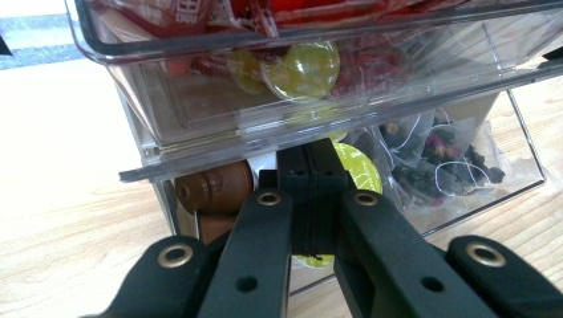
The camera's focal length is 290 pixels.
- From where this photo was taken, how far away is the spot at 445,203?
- 21 cm.
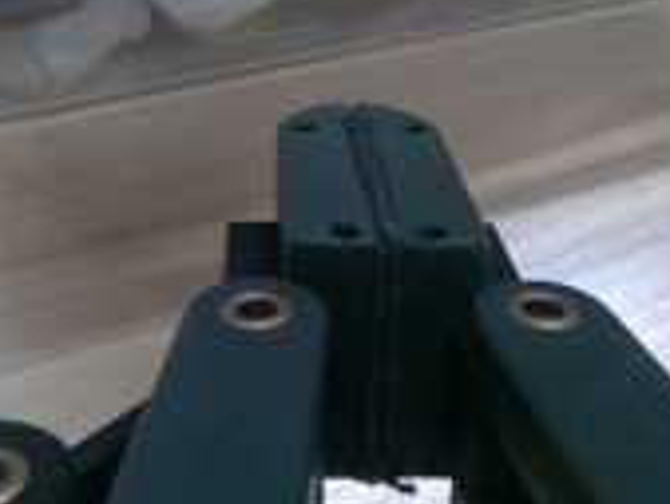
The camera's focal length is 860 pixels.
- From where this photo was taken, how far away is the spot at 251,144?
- 23 cm.
